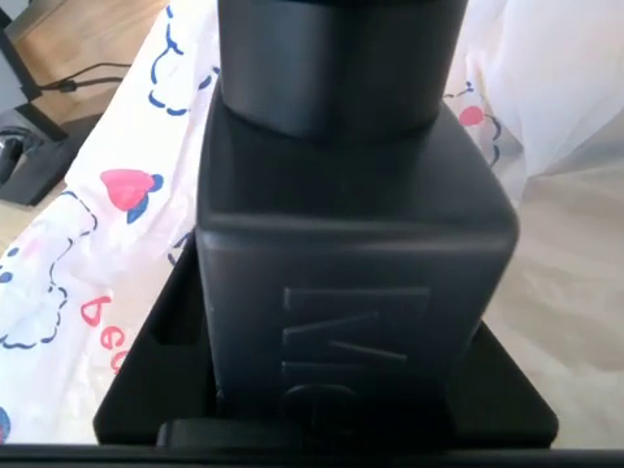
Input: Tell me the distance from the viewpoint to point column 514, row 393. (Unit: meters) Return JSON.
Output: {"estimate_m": 0.075}
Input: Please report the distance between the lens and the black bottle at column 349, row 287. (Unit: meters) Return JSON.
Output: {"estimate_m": 0.053}
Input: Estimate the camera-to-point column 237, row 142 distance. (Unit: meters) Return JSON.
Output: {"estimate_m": 0.057}
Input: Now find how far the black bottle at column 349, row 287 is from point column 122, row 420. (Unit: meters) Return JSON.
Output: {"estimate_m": 0.042}
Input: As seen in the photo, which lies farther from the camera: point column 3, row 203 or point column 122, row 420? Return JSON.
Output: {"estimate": "point column 3, row 203"}
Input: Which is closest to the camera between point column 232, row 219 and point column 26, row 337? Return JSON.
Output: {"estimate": "point column 232, row 219"}
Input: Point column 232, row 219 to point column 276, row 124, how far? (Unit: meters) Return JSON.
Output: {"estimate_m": 0.017}
